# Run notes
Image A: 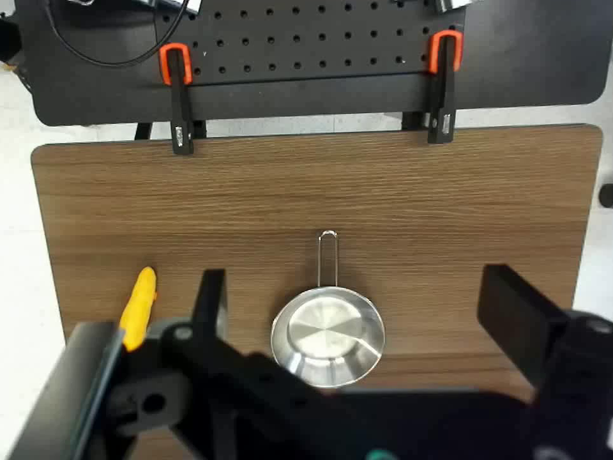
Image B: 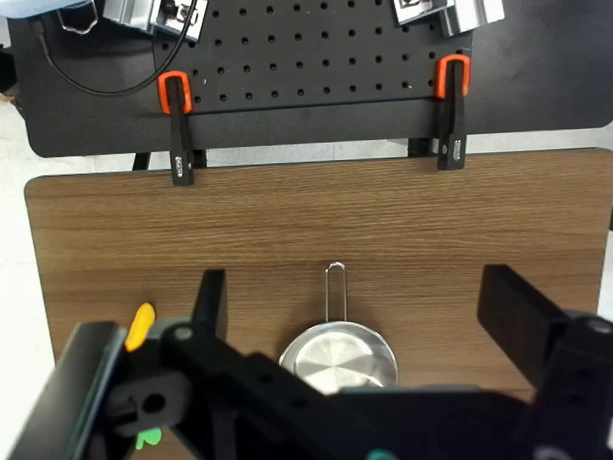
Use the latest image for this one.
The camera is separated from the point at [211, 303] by 131mm.
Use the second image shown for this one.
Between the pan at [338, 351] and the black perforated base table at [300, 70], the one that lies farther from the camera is the pan.
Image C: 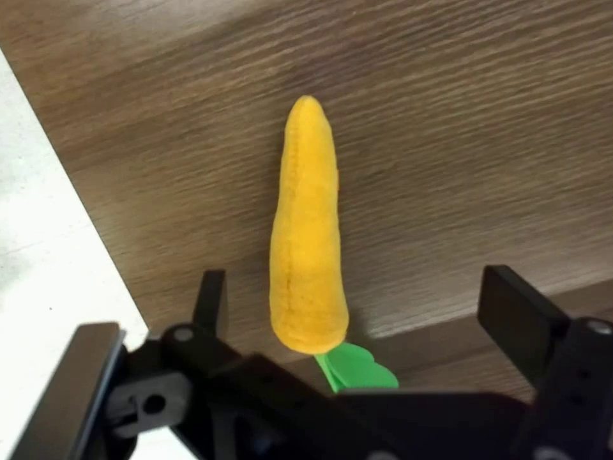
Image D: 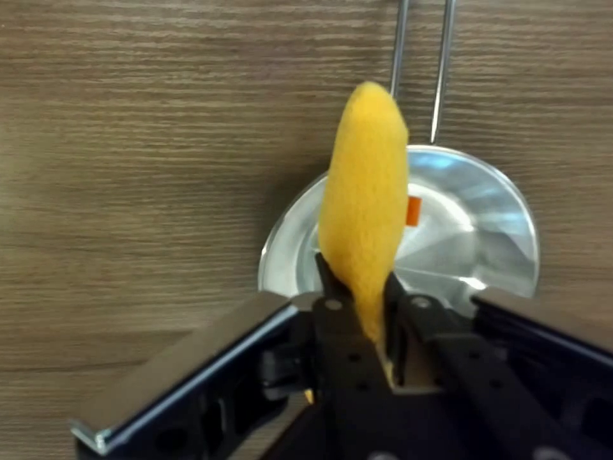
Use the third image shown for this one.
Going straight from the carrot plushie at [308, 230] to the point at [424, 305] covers 94mm.
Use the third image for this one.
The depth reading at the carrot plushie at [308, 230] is 185mm.
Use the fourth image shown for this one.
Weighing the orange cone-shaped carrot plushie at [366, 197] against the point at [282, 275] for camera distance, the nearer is the orange cone-shaped carrot plushie at [366, 197].
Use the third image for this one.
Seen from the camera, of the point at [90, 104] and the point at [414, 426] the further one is the point at [90, 104].
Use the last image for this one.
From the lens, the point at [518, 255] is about 231mm away.
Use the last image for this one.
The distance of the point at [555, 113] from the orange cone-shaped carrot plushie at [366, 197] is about 148mm.
